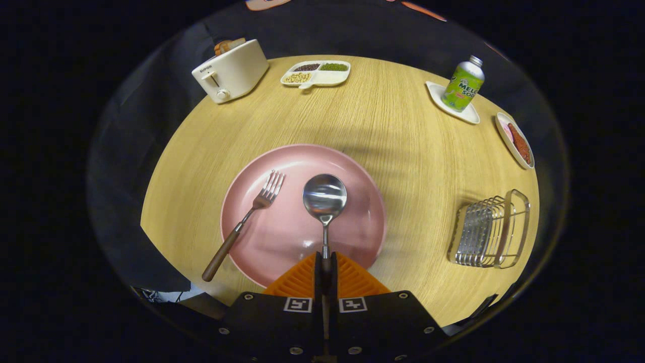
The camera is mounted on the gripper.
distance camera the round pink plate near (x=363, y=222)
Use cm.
Roughly 18.5 centimeters
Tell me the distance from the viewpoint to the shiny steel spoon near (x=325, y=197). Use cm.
Roughly 15.0 centimeters
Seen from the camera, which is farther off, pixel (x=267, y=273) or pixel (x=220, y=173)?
Pixel (x=220, y=173)
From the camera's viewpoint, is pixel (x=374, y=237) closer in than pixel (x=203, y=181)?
Yes
